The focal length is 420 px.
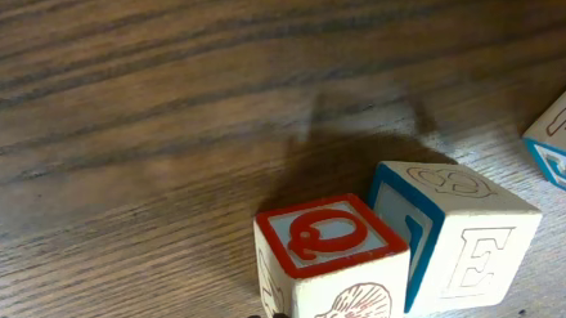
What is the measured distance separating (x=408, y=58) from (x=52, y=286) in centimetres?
10.7

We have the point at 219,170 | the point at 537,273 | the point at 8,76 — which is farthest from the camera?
the point at 537,273

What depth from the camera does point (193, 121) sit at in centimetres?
9.8

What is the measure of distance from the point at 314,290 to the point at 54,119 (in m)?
0.067

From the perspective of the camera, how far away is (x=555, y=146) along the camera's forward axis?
0.122 m

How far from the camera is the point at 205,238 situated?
11.0 cm

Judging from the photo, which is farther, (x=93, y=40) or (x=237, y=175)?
(x=237, y=175)

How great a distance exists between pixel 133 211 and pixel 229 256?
1.17 inches

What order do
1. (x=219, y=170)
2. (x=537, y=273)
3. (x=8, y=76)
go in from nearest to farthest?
1. (x=8, y=76)
2. (x=219, y=170)
3. (x=537, y=273)

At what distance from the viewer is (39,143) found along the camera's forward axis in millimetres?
89

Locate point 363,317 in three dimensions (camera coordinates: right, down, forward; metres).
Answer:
(0.019, 0.038, 0.097)

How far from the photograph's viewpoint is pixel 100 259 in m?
0.103

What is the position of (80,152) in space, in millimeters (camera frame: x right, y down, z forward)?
(-45, -1, 92)

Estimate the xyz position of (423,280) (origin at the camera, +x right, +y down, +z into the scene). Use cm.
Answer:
(3.4, 3.0, 10.1)

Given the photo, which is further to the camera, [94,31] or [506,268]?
[506,268]

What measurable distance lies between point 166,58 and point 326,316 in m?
0.067

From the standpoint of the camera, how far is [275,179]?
110mm

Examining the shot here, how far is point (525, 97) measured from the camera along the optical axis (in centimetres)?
12.7

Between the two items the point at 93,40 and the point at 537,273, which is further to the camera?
the point at 537,273

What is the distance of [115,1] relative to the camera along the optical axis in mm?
84

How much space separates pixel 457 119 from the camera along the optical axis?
0.401ft

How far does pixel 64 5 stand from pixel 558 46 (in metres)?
0.129

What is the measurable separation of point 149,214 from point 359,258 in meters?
0.052
